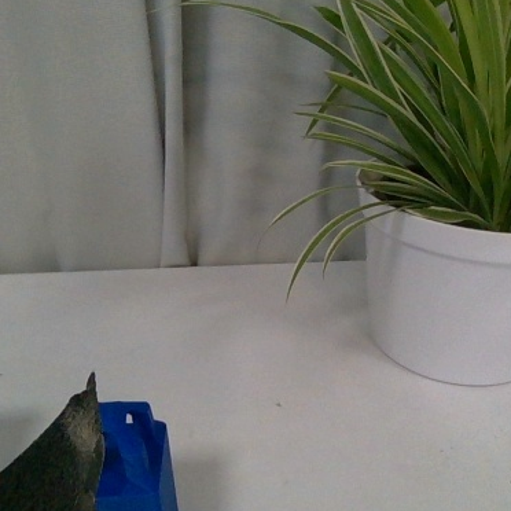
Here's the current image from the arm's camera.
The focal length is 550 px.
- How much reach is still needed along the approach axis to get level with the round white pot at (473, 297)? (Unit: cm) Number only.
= 23.7
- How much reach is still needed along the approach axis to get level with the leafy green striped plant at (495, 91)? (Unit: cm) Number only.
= 26.1
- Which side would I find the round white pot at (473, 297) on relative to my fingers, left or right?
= right
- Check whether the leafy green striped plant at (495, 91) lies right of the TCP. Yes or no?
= yes
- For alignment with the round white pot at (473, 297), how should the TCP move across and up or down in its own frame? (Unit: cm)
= right: 12.1 / down: 10.6
